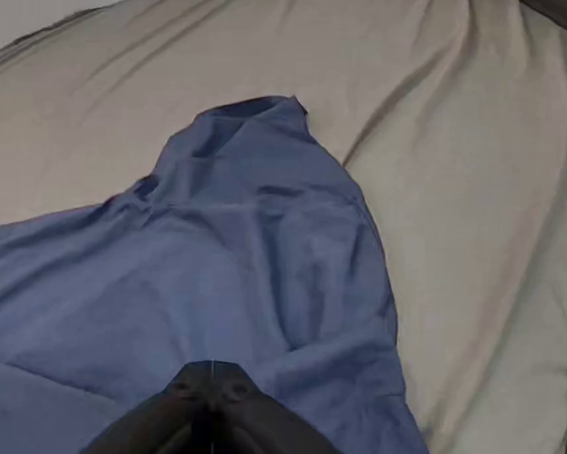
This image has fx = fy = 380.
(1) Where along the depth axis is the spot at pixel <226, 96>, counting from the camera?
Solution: The camera is 19 inches from the spot at pixel <226, 96>.
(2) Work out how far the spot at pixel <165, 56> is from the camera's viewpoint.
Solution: The depth is 24 inches.
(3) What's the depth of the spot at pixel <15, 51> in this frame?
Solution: 38 inches or so.
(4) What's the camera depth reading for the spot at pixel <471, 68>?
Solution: It's 18 inches away.
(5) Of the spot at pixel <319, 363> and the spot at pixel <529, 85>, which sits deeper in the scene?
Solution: The spot at pixel <529, 85> is further.
